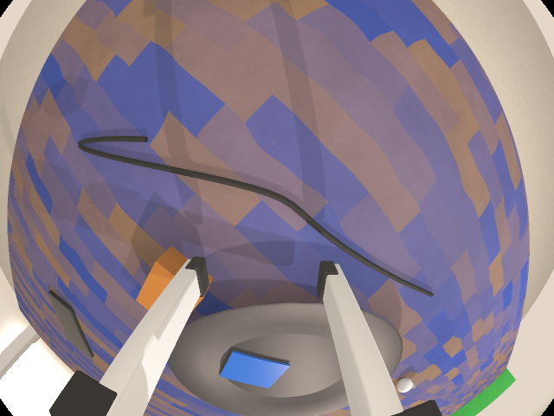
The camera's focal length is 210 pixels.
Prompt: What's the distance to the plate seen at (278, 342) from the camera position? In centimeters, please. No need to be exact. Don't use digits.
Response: Seventeen centimetres.

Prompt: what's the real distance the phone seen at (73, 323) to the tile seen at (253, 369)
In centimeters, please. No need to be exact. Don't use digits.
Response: Thirty centimetres.

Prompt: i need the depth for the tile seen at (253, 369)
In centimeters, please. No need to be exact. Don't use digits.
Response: Eighteen centimetres.

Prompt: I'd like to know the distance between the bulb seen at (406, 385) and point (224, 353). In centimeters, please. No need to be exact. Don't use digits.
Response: Twenty-eight centimetres.

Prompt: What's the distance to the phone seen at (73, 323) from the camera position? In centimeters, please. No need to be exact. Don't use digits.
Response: Eighteen centimetres.

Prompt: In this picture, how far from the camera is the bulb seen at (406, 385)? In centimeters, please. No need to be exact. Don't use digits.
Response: Nineteen centimetres.

